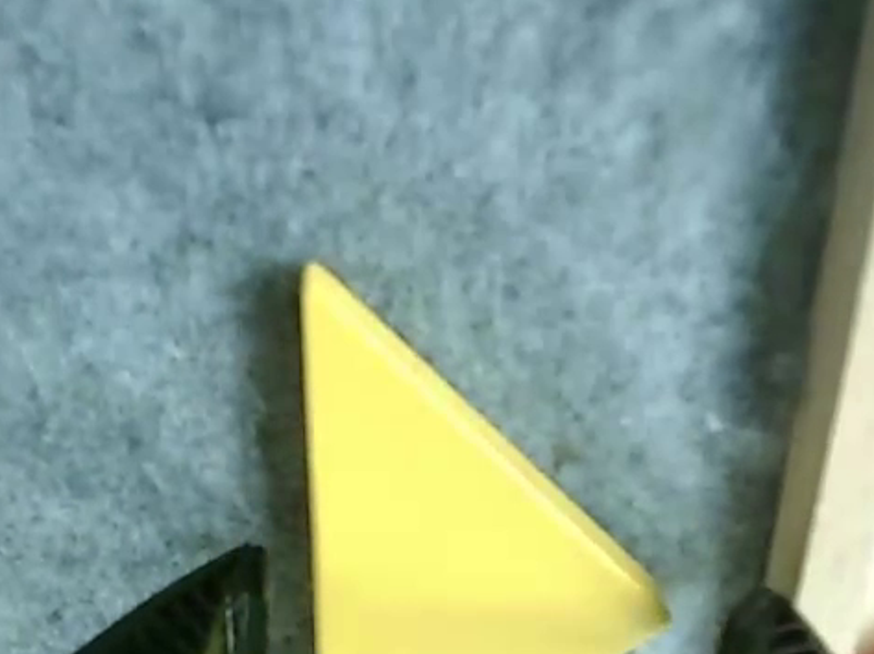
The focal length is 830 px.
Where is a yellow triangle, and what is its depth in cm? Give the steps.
Location: (473, 597)
Edge pixels: (315, 550), (609, 537)
Apparent span = √((609 − 315)² + (550 − 537)²) = 294 px
Actual span ≈ 3.9 cm
Depth = focal length × actual span ÷ apparent span = 830 × 3.9 ÷ 294 = 11.0 cm
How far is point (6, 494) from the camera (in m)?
0.12
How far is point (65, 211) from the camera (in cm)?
10.1
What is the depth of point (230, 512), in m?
0.12
